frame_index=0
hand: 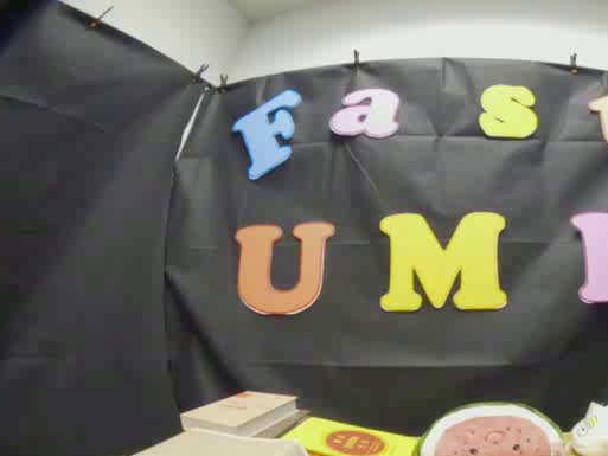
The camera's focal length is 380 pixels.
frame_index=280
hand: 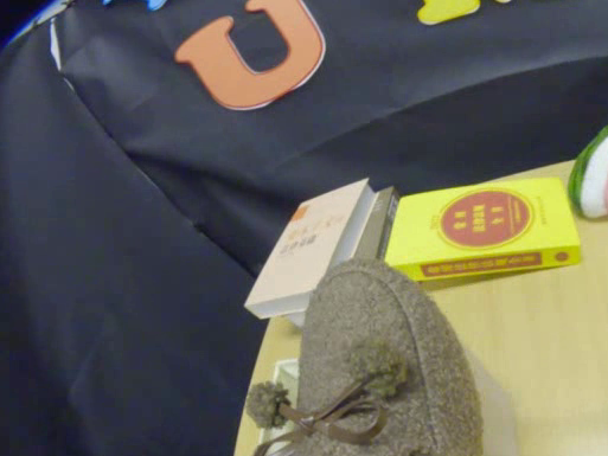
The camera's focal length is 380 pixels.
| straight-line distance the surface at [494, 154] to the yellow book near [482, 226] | 32.7cm |
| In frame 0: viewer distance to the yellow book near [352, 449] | 63.3cm |
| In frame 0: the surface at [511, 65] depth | 115.1cm |
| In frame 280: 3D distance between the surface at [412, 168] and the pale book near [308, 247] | 34.5cm |
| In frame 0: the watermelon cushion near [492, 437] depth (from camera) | 55.5cm |
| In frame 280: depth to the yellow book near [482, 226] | 48.4cm |
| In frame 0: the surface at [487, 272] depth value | 95.4cm |
